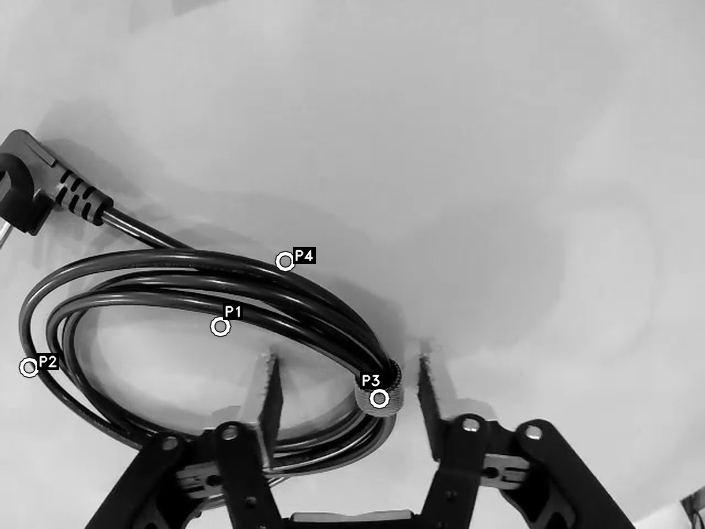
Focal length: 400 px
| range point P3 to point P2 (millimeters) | 181 |
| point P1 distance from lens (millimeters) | 149 |
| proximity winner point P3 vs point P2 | point P3 |
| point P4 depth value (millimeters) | 141 |
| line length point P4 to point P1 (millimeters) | 38 |
